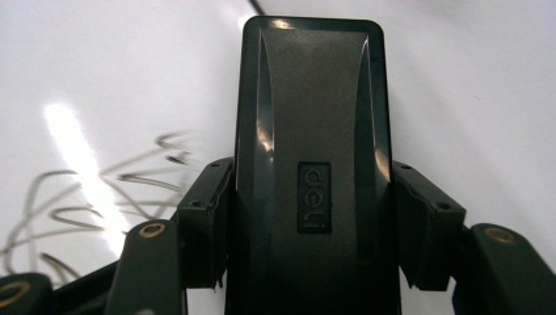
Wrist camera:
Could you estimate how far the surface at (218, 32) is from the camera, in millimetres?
approximately 127 millimetres
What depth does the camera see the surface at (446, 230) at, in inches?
approximately 2.4 inches
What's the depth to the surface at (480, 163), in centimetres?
approximately 12.8 centimetres
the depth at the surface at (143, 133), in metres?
approximately 0.114 metres
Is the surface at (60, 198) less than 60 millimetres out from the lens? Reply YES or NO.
NO
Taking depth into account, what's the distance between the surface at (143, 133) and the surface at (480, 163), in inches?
approximately 5.8 inches
